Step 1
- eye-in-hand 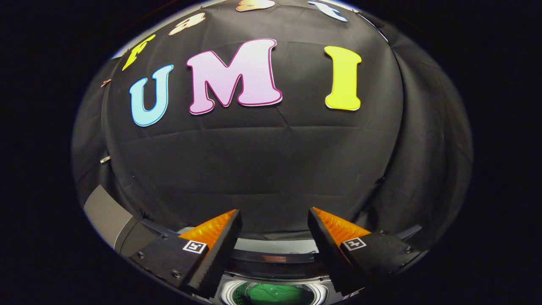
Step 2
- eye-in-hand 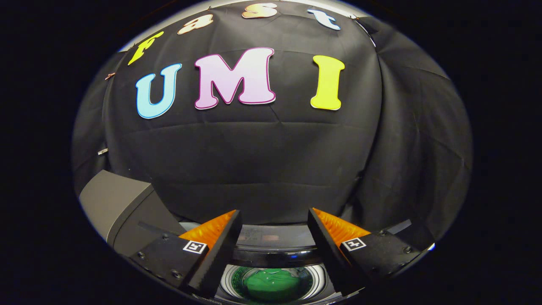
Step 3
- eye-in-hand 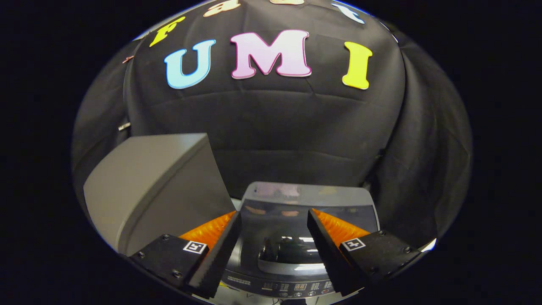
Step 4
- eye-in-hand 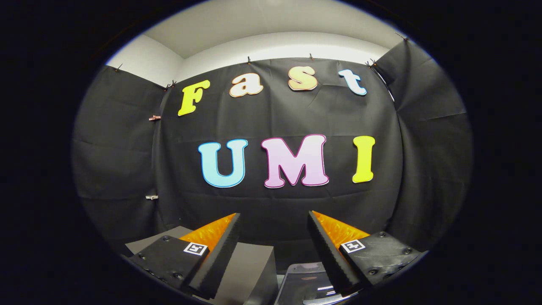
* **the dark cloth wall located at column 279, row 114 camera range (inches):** 38.4
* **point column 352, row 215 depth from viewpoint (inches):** 33.3
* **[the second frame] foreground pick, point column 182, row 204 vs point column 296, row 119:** point column 296, row 119
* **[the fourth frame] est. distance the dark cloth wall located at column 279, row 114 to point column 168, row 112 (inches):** 46.9
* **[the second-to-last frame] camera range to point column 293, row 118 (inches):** 21.6
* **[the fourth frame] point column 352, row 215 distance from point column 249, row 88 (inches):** 56.3
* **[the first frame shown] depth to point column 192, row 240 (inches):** 2.8
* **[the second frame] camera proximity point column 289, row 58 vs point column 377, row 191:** point column 289, row 58
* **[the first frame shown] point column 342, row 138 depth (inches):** 18.5
